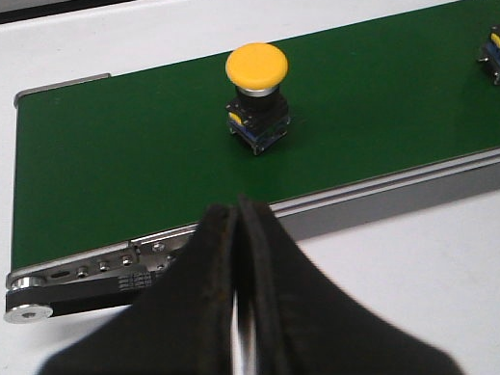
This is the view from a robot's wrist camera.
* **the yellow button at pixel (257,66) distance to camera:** 285 millimetres
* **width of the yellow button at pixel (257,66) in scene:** 37 millimetres
